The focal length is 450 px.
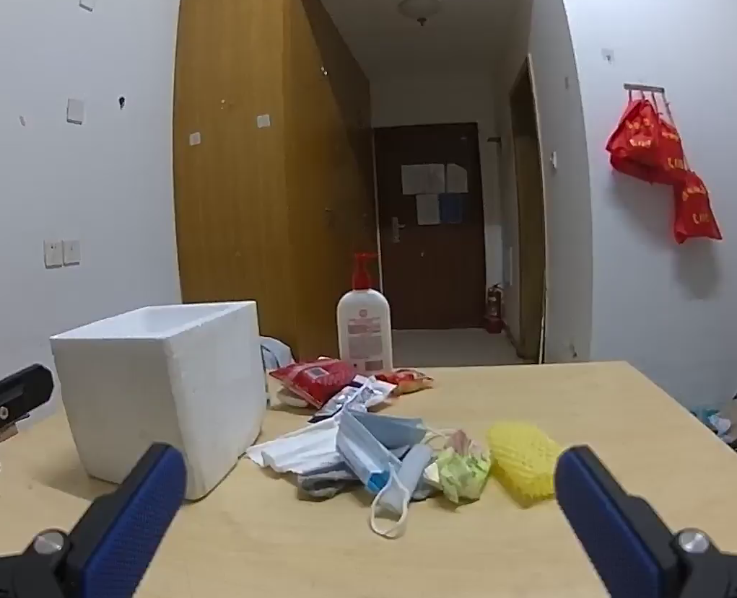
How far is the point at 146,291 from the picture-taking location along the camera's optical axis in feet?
5.797

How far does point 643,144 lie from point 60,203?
7.030 ft

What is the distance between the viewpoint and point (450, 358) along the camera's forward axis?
3429 mm

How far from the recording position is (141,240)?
1.735 meters

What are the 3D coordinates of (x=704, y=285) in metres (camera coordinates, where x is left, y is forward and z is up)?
(-1.462, 1.517, 0.079)

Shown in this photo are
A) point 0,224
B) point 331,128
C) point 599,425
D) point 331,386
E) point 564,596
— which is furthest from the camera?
point 331,128

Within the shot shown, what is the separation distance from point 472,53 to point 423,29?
0.666m

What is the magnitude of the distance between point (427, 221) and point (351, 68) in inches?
65.90

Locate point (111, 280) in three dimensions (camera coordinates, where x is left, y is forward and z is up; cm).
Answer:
(101.5, 154.0, 8.4)

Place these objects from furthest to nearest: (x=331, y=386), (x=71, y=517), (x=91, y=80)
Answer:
1. (x=91, y=80)
2. (x=331, y=386)
3. (x=71, y=517)

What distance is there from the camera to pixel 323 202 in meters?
2.479

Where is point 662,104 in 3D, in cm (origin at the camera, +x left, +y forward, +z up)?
(-124.5, 144.6, 84.5)

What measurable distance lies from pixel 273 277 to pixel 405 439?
1606 mm

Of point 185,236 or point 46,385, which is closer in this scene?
point 46,385

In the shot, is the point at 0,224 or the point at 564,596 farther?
the point at 0,224

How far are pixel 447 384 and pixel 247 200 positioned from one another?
154.6 centimetres

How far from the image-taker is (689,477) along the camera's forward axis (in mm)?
317

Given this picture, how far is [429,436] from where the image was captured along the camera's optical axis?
48.9 cm

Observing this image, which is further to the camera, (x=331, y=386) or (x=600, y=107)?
(x=600, y=107)

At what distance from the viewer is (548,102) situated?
79.49 inches

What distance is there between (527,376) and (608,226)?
122.9 cm

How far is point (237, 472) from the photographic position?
42.3cm

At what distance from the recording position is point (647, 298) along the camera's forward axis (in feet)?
5.186
